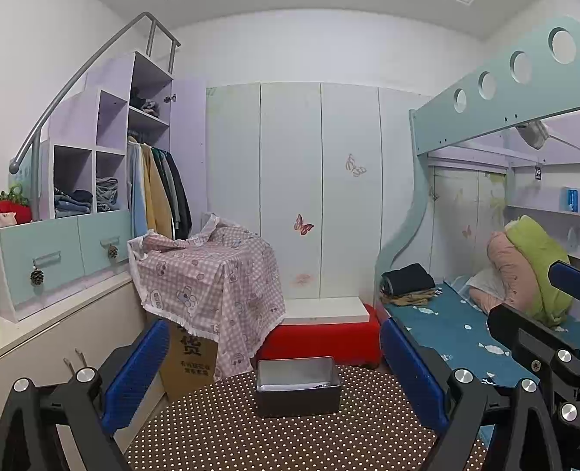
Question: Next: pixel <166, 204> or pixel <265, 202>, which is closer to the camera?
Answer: Pixel <166, 204>

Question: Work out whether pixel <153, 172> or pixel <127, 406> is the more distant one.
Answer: Pixel <153, 172>

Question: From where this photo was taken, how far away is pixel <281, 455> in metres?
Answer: 0.30 meters

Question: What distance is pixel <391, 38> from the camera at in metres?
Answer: 1.53 meters

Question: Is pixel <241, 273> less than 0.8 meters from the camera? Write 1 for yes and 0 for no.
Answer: 0

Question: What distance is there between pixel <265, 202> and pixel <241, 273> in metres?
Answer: 0.69 meters

